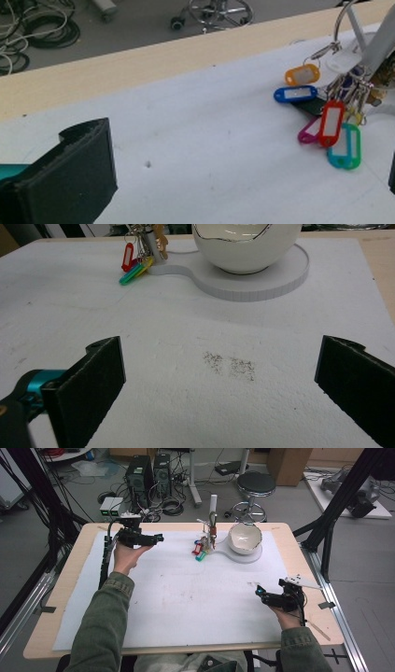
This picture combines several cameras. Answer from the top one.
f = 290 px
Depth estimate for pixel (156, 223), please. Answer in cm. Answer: 22.5 centimetres.
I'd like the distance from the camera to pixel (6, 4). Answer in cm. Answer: 134.5 centimetres.
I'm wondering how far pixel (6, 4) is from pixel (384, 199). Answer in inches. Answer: 62.4 inches.
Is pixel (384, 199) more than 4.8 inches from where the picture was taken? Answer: Yep.
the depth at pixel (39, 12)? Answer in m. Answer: 1.376 metres.
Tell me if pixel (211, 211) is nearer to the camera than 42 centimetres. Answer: Yep.
